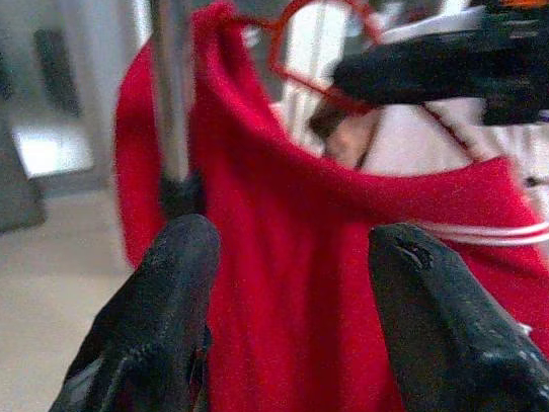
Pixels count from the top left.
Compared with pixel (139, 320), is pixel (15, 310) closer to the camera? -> No.
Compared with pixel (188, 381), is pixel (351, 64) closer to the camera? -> No.
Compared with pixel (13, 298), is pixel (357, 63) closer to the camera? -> Yes.
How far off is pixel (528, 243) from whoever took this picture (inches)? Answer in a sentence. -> From where the picture was taken, pixel (528, 243) is about 7.8 in away.
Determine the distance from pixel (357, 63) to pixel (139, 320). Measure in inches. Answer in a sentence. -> The distance separating pixel (357, 63) and pixel (139, 320) is roughly 7.3 in.
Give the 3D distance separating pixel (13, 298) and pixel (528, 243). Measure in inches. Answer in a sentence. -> Measured in 3D, the distance from pixel (13, 298) to pixel (528, 243) is 40.1 in.
